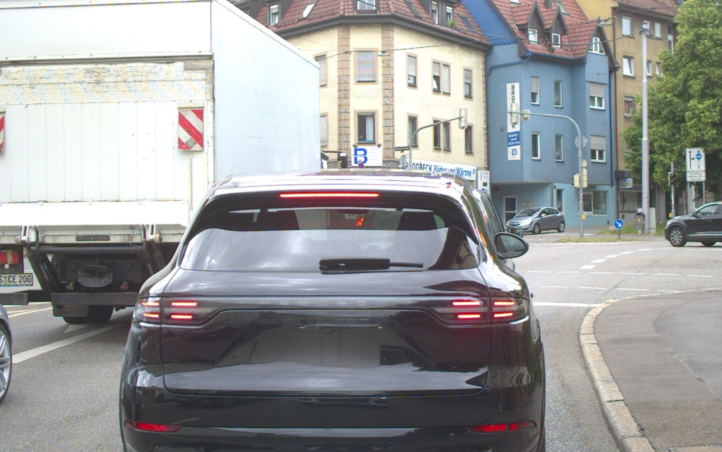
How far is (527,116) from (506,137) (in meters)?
15.2

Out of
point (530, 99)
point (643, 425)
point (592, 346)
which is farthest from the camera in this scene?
point (530, 99)

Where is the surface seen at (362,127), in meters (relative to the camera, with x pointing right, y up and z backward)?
(0.08, 5.07, -68.95)

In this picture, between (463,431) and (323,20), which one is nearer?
(463,431)

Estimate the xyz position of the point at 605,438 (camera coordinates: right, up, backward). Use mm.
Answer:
(1550, -1338, -8425)

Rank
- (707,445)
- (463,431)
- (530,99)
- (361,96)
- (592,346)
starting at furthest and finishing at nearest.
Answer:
(530,99), (361,96), (592,346), (707,445), (463,431)

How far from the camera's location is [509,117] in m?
78.5

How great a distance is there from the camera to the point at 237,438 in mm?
5540

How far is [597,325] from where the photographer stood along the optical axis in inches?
579

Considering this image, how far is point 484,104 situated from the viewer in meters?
77.2

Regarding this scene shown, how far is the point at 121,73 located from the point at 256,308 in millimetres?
7978

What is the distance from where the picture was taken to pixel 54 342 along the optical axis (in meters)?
13.9

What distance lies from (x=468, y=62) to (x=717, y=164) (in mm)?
17581

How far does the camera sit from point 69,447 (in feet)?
26.8

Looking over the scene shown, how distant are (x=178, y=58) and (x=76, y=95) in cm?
111

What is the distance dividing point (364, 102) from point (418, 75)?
12.1 ft

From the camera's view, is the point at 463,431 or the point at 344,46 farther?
the point at 344,46

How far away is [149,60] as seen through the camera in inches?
522

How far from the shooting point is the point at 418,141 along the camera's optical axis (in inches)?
2773

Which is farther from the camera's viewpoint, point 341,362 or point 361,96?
point 361,96

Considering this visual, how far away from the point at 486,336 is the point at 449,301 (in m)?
0.24

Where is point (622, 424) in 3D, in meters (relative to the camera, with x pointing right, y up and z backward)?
(1.66, -1.25, -8.42)

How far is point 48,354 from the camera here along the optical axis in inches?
503
